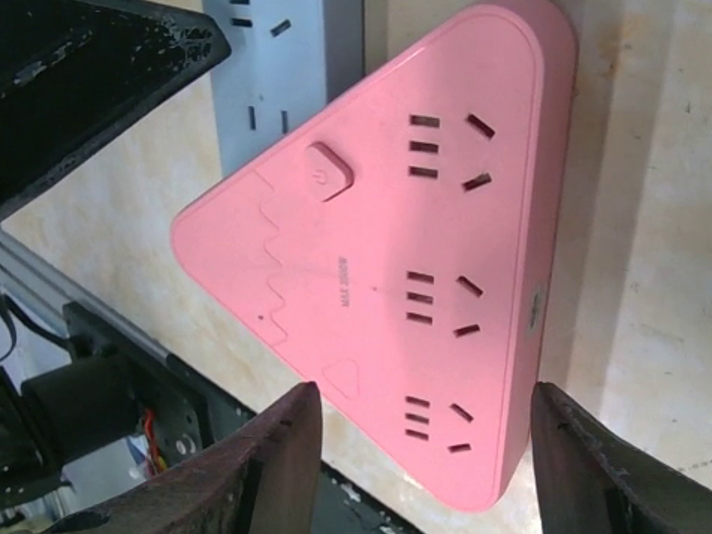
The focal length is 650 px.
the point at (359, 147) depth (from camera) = 16.9 cm
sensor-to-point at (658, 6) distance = 14.3 cm
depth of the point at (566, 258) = 18.2 cm
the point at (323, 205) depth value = 18.1 cm
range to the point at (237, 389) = 37.7 cm
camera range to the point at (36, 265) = 59.1 cm
